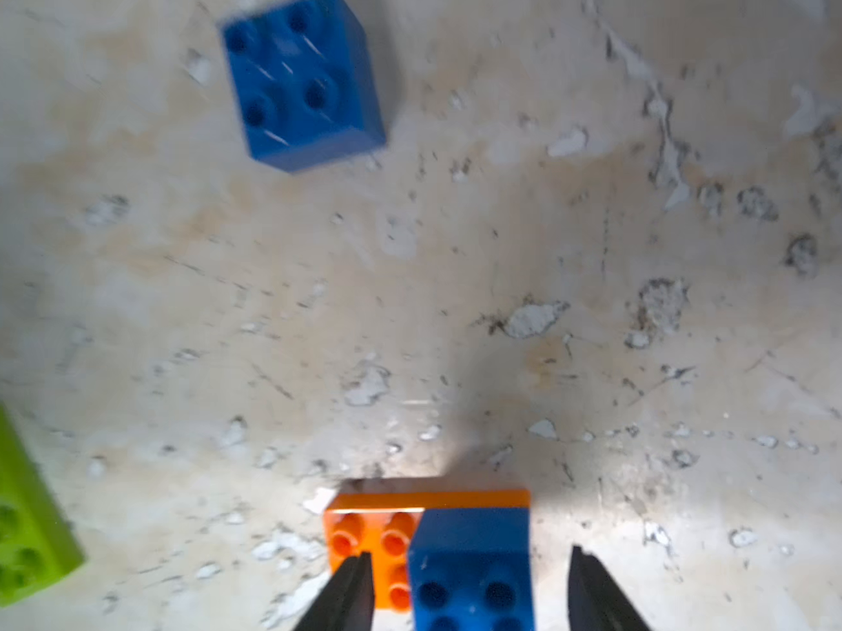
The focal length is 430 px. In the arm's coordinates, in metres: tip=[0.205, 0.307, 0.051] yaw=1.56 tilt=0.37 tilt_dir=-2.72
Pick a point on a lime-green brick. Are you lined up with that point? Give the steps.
Lime-green brick: at (13, 534)
Spot straight below the gripper: (462, 558)
Offset right in the picture ≈ -0.161 m
Offset up in the picture ≈ -0.023 m (measured in the arm's xy plane; from this camera angle, the point appears above the landing spot)
Picture right, in the arm's axes = (cos(yaw), sin(yaw)) = (cos(1.56), sin(1.56)) = (0.011, 1.000)
Picture up, in the arm's axes = (-sin(yaw), cos(yaw)) = (-1.000, 0.011)
Move = offset right · picture right + offset up · picture up = -0.161 · (0.011, 1.000) + (-0.023) · (-1.000, 0.011) = (0.021, -0.161) m
Goal = tip + move = (0.205, 0.307) + (0.021, -0.161) = (0.226, 0.146) m
Length of the move = √(0.021² + (-0.161)²) = 0.162 m
Lined up (within 0.02 m)? 0.162 ≥ 0.02, so no
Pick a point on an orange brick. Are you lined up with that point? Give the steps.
Orange brick: at (370, 521)
Spot straight below the gripper: (462, 558)
Offset right in the picture ≈ -0.030 m
Offset up in the picture ≈ -0.005 m (measured in the arm's xy plane; from this camera angle, the point appears above the landing spot)
Picture right, in the arm's axes = (cos(yaw), sin(yaw)) = (cos(1.56), sin(1.56)) = (0.011, 1.000)
Picture up, in the arm's axes = (-sin(yaw), cos(yaw)) = (-1.000, 0.011)
Move = offset right · picture right + offset up · picture up = -0.030 · (0.011, 1.000) + (-0.005) · (-1.000, 0.011) = (0.005, -0.030) m
Goal = tip + move = (0.205, 0.307) + (0.005, -0.030) = (0.210, 0.277) m
Length of the move = √(0.005² + (-0.030)²) = 0.030 m
Lined up (within 0.02 m)? 0.030 ≥ 0.02, so no
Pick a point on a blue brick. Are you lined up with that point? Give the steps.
Blue brick: at (297, 50)
Spot straight below the gripper: (462, 558)
Offset right in the picture ≈ -0.041 m
Offset up in the picture ≈ 0.112 m
Picture right, in the arm's axes = (cos(yaw), sin(yaw)) = (cos(1.56), sin(1.56)) = (0.011, 1.000)
Picture up, in the arm's axes = (-sin(yaw), cos(yaw)) = (-1.000, 0.011)
Move = offset right · picture right + offset up · picture up = -0.041 · (0.011, 1.000) + 0.112 · (-1.000, 0.011) = (-0.112, -0.040) m
Goal = tip + move = (0.205, 0.307) + (-0.112, -0.040) = (0.093, 0.267) m
Length of the move = √((-0.112)² + (-0.040)²) = 0.119 m
Lined up (within 0.02 m)? 0.119 ≥ 0.02, so no
